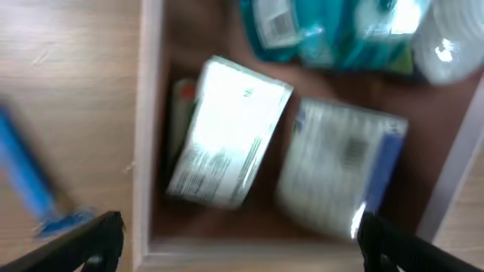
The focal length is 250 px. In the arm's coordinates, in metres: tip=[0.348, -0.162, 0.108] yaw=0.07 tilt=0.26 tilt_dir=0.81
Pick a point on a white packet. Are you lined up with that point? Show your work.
White packet: pixel (228, 136)
Where the gripper would land: (221, 161)
Gap right in the image: about 0.004 m
Gap up in the image: about 0.016 m
Image right, in the arm's axes = (cos(yaw), sin(yaw)) = (cos(0.07), sin(0.07)) = (0.998, 0.070)
Image up, in the arm's axes = (-sin(yaw), cos(yaw)) = (-0.070, 0.998)
Move = gap right * image right + gap up * image up = 0.004 * (0.998, 0.070) + 0.016 * (-0.070, 0.998) = (0.003, 0.016) m
Goal = tip + move = (0.348, -0.162) + (0.003, 0.016) = (0.351, -0.146) m
Distance to move = sqrt(0.003^2 + 0.016^2) = 0.016 m
Lined up (within 0.02 m)? 0.016 < 0.02, so yes
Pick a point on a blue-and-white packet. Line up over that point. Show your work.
Blue-and-white packet: pixel (340, 166)
Where the gripper would land: (221, 161)
Gap right in the image: about 0.080 m
Gap up in the image: about -0.007 m
Image right, in the arm's axes = (cos(yaw), sin(yaw)) = (cos(0.07), sin(0.07)) = (0.998, 0.070)
Image up, in the arm's axes = (-sin(yaw), cos(yaw)) = (-0.070, 0.998)
Move = gap right * image right + gap up * image up = 0.080 * (0.998, 0.070) + (-0.007) * (-0.070, 0.998) = (0.080, -0.001) m
Goal = tip + move = (0.348, -0.162) + (0.080, -0.001) = (0.428, -0.163) m
Distance to move = sqrt(0.080^2 + (-0.001)^2) = 0.080 m
Lined up before the move (within 0.02 m)? 0.080 >= 0.02, so no
